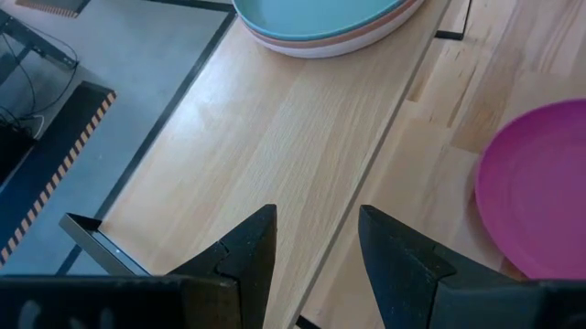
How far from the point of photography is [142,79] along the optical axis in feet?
6.714

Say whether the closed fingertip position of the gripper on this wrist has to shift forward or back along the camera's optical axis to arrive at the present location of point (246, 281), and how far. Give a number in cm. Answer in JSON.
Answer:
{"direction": "back", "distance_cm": 4.9}

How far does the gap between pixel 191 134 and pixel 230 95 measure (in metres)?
0.051

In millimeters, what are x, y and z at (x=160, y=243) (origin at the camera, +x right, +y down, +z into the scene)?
(-109, 62, 239)

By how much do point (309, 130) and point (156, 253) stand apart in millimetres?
157

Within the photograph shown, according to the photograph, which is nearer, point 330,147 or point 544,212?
point 330,147

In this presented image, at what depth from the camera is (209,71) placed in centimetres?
29.8

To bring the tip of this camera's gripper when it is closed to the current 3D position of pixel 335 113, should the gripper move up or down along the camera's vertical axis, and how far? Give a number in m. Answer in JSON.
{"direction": "up", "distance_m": 0.060}

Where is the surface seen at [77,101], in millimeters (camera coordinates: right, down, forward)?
(-1638, -491, 2208)

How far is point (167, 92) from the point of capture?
74.95 inches

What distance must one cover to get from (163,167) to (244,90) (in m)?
0.102

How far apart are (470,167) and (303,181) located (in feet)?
0.693

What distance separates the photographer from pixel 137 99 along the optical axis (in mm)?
1981

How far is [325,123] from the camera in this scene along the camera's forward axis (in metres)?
0.229

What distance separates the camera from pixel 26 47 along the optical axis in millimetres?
2397

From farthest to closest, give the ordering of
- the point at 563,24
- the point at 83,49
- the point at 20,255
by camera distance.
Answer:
the point at 83,49, the point at 20,255, the point at 563,24

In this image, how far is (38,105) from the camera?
2.249 meters

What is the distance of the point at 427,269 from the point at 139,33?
2.769 meters

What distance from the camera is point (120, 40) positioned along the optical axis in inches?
92.31

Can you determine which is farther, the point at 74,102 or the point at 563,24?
the point at 74,102

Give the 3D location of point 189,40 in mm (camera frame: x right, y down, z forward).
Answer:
(-733, -877, 2041)

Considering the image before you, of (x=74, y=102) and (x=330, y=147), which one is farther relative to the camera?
(x=74, y=102)

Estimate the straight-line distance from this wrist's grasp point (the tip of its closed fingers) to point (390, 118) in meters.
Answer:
0.131

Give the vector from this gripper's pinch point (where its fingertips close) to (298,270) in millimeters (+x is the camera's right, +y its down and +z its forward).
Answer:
(-8, 49, 85)

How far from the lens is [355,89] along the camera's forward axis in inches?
9.14

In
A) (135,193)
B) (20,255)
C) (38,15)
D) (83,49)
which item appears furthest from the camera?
(38,15)

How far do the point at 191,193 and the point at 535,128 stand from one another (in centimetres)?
34.1
